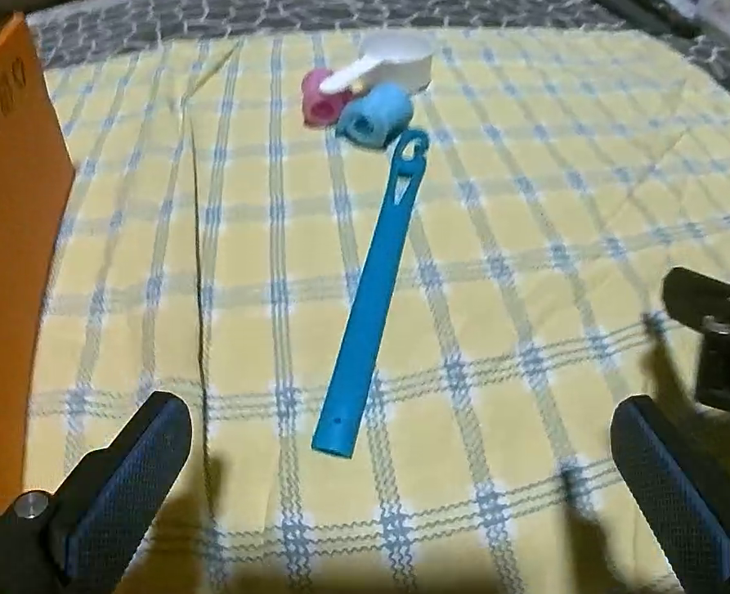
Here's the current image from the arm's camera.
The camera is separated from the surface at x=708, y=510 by 62 mm.
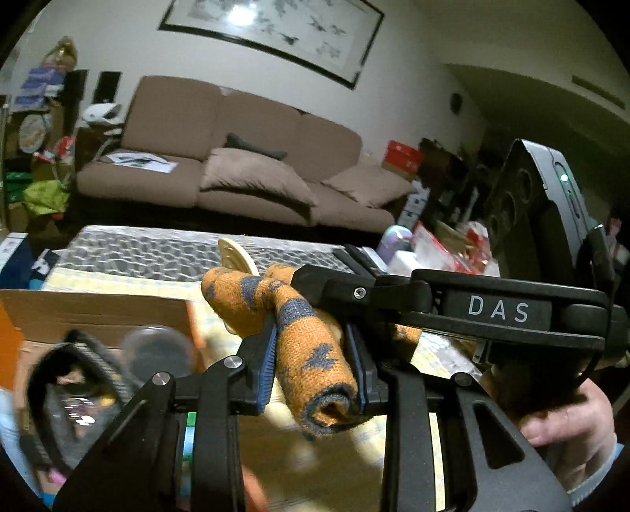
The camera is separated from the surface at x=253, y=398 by 64 mm.
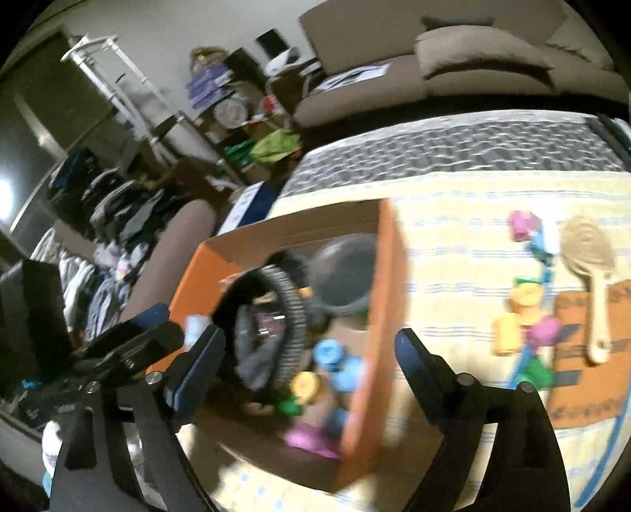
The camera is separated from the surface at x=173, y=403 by 62 mm.
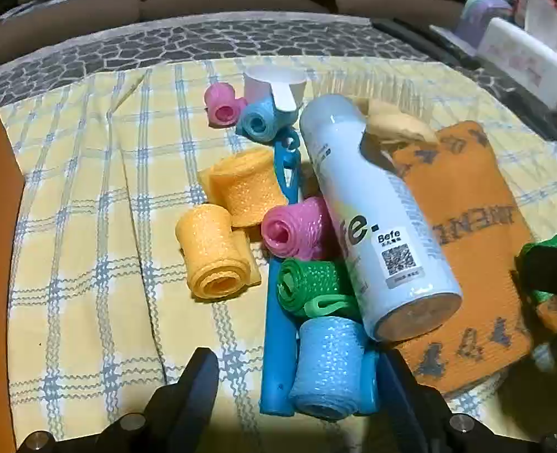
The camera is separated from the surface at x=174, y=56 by 317 mm.
